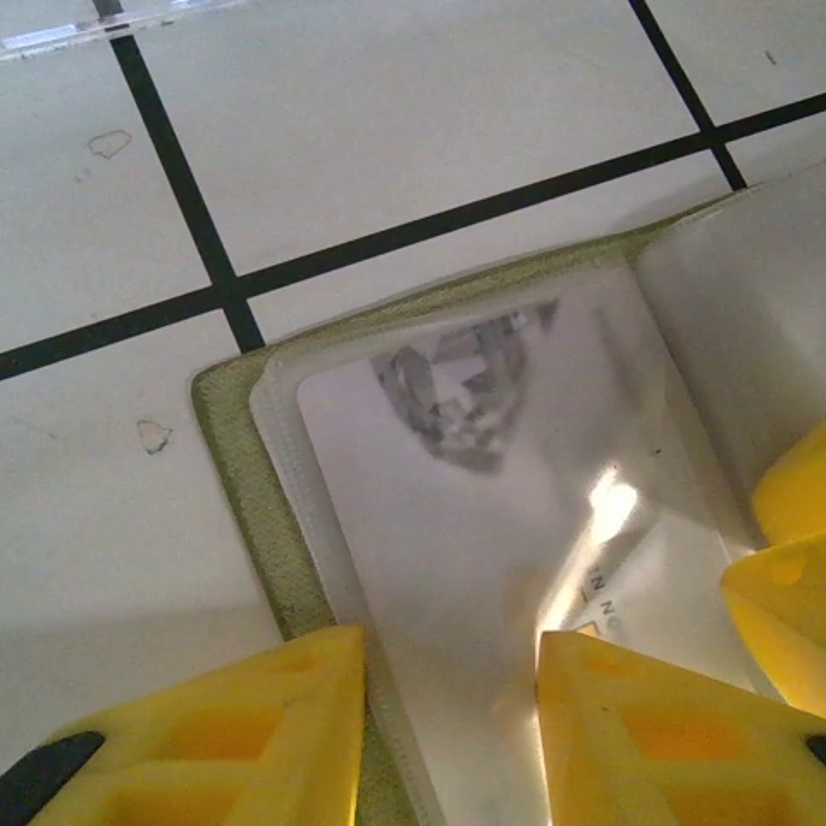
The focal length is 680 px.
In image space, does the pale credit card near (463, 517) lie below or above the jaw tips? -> The pale credit card near (463, 517) appears above the jaw tips in the image.
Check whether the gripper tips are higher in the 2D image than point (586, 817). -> Yes.
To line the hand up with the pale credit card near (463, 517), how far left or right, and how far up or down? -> Aiming the tool tip at the pale credit card near (463, 517) without moving forward requires 0.2cm right and 1.4cm up.
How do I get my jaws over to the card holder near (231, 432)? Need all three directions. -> To bring the fingertips to the card holder near (231, 432), the gripper must move 3.2cm left, 2.5cm up and 2.0cm forward.
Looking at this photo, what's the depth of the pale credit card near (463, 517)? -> The pale credit card near (463, 517) lies at roughly 10.2cm from the camera.
